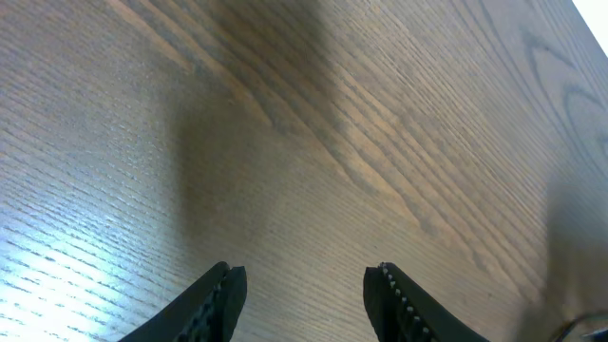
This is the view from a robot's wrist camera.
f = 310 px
<question>how far away is the point at (x=187, y=253) from the point at (x=196, y=291)
a: 20.0 inches b: 10.3 inches c: 5.2 inches d: 39.2 inches</question>
<answer>c</answer>
<question>Checking: how far is the point at (x=65, y=176) from the point at (x=474, y=43)?
a: 29.7 inches b: 13.8 inches</question>
<answer>b</answer>
<question>I'd like the distance from the camera to the point at (x=65, y=176).
a: 6.5 inches b: 3.7 inches</question>
<answer>a</answer>
<question>Find the real distance, not the image one, between the point at (x=175, y=136) and the point at (x=500, y=104).
a: 12.5 inches b: 7.4 inches c: 21.1 inches</question>
<answer>a</answer>
<question>Tell me which of the point at (x=116, y=322) and the point at (x=500, y=104) is more distant from the lens.
a: the point at (x=116, y=322) b: the point at (x=500, y=104)</question>
<answer>b</answer>
